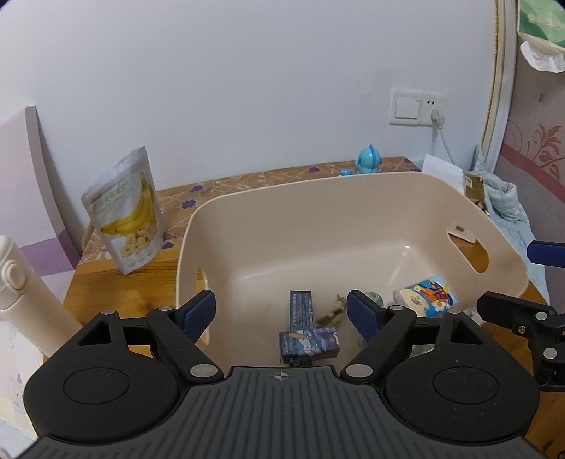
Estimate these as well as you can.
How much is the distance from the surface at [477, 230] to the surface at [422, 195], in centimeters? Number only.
9.2
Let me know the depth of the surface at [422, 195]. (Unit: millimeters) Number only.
304
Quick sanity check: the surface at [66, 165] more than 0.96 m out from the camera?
no
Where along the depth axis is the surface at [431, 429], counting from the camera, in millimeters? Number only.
36
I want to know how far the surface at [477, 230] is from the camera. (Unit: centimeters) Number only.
23.3
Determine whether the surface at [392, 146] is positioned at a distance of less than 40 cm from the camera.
no
